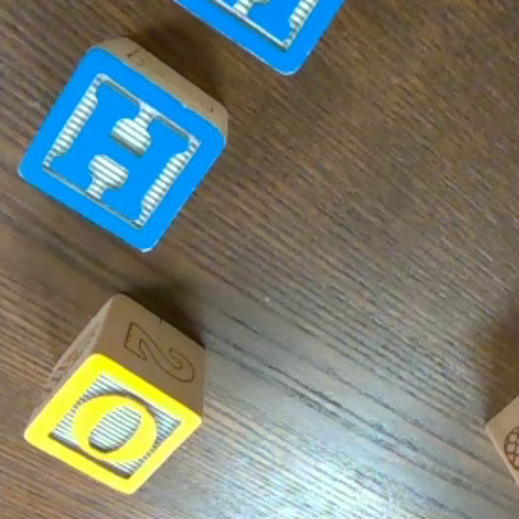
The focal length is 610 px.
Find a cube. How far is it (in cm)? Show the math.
Location: (115, 418)
Endpoints: (78, 468), (172, 328)
Size in pixels = √((172 - 78)² + (468 - 328)²) = 169 px
True size ≈ 4.0 cm
Depth = focal length × true size / size in pixels = 610 × 4.0 / 169 = 14.4 cm
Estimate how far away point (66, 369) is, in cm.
14.3
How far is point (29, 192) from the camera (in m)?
0.148
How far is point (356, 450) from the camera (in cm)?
18.7
